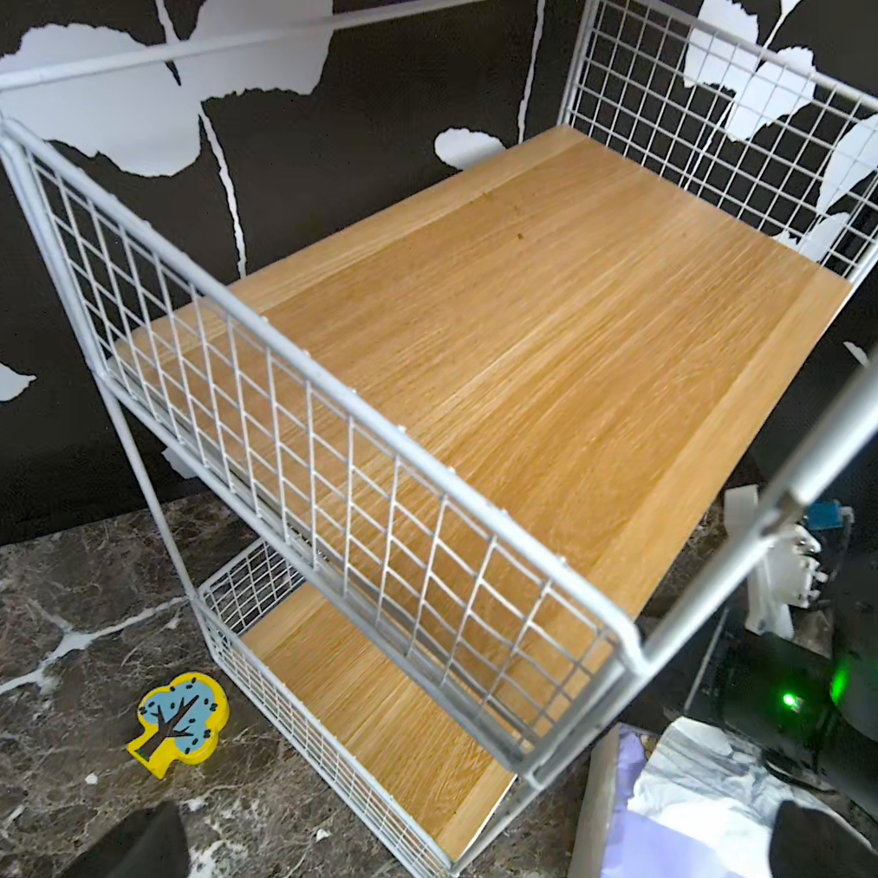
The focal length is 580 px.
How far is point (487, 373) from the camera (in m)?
0.22
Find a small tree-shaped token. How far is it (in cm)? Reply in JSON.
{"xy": [183, 712], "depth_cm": 35.2}
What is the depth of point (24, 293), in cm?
32.7
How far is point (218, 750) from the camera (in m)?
0.36
